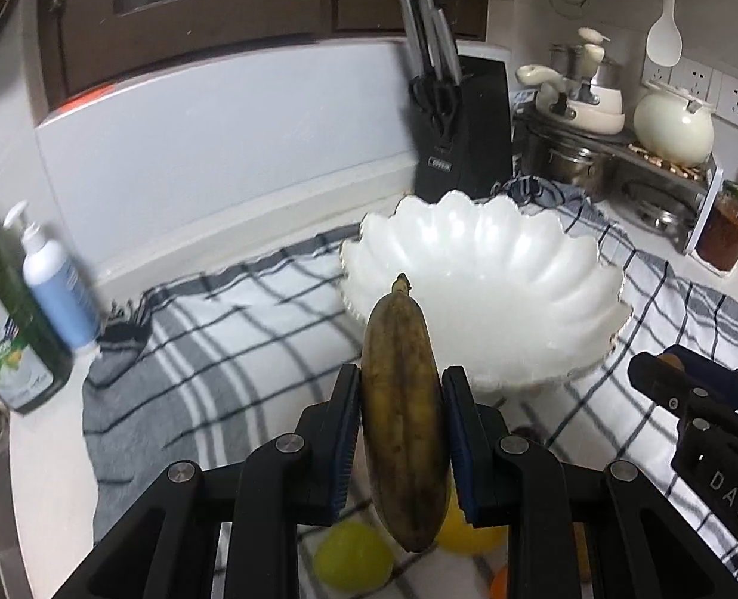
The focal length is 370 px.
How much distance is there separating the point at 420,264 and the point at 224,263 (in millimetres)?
248

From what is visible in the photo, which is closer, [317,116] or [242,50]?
[242,50]

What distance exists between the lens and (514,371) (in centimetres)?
30.6

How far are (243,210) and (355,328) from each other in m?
0.228

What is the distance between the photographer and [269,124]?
1.354 feet

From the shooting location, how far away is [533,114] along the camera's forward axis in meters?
0.564

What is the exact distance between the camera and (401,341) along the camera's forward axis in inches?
4.53

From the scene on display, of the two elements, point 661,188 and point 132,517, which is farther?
point 661,188

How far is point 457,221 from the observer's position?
0.430 meters

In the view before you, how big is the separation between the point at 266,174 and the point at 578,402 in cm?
44.7

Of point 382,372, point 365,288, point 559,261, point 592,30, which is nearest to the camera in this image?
point 382,372

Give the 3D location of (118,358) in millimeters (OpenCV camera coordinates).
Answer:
(-267, 65, 320)

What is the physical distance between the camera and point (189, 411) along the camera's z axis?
0.292m

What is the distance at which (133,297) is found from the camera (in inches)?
15.67

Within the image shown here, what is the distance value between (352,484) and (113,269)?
37.4 cm

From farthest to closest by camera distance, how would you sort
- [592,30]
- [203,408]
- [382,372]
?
[592,30] → [203,408] → [382,372]

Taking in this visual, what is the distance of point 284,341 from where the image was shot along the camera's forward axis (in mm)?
356

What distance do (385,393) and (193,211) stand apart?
1.349ft

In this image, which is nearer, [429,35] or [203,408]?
[203,408]

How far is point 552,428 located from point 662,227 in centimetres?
51.8

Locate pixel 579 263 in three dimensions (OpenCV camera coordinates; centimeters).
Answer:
(23.6, -3.9, 36.5)

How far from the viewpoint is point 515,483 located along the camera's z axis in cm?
6.6

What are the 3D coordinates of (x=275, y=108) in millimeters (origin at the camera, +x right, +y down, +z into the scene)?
(-121, -236, 404)
